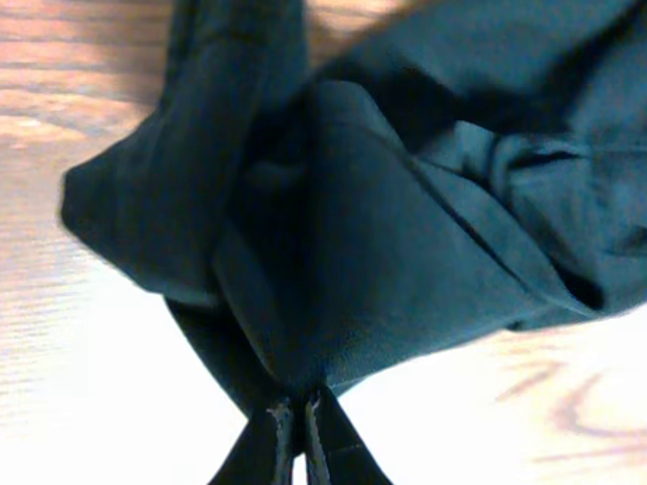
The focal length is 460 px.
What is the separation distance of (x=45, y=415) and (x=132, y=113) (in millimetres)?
172

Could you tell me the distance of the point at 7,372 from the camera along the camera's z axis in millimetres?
232

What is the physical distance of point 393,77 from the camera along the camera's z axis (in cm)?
24.7

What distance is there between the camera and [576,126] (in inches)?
9.65

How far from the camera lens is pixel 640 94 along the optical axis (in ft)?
0.806

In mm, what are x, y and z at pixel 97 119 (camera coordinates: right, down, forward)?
(-114, -62, 223)

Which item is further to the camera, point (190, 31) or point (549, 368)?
point (549, 368)

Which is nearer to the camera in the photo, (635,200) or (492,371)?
(635,200)

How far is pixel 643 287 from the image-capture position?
0.278 meters

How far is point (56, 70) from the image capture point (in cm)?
21.4

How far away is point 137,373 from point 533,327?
9.49 inches

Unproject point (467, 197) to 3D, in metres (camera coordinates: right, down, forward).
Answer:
(0.077, -0.024, 0.248)

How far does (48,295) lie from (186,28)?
0.155 m

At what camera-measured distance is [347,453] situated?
0.064m

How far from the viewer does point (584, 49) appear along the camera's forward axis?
25.2cm

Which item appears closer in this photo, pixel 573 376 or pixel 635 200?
pixel 635 200

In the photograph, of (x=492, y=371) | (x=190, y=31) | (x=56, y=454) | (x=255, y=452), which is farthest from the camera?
(x=492, y=371)

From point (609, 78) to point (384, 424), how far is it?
23.7cm

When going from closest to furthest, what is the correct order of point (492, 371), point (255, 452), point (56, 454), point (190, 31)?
1. point (255, 452)
2. point (190, 31)
3. point (56, 454)
4. point (492, 371)

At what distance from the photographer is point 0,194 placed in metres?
0.217

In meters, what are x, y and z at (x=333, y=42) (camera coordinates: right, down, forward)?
(0.005, -0.108, 0.245)

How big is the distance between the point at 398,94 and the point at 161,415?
0.226 m

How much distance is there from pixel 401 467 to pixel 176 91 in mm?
271
